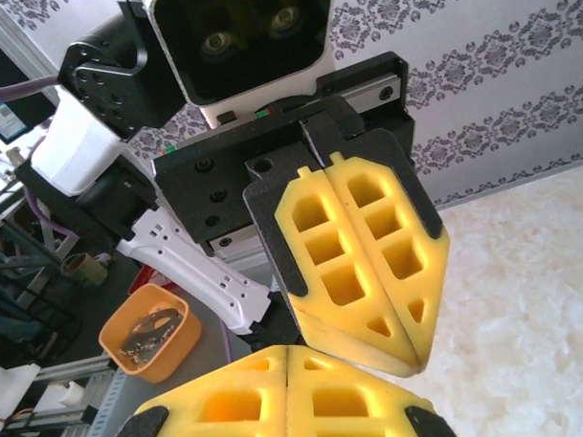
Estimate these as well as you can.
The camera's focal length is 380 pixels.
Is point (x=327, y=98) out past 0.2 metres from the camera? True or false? false
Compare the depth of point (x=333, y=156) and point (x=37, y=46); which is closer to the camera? Pretty sure it's point (x=333, y=156).
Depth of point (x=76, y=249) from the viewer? That's 3.307 metres.
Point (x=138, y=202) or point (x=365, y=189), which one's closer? Point (x=365, y=189) is closer.
